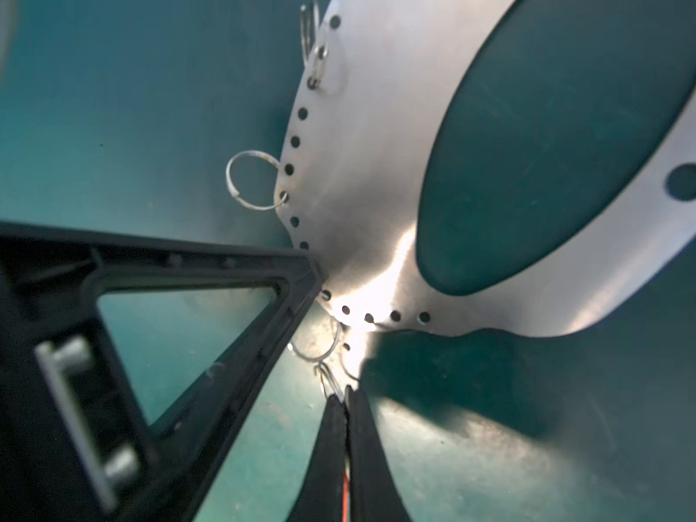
If I'm looking through this camera, how far away is the spot at pixel (433,126)?
0.092 metres
Could you tell me how far apart the spot at pixel (331,223) and the spot at pixel (498,300) really are?
0.061 metres
What's the range from the camera to the spot at pixel (225,474)?
0.151 metres
I want to know how far the spot at pixel (658,487) is from the camera.
0.089 metres
Checking: how far is the spot at pixel (485,393) from my camera right now?
0.101 metres
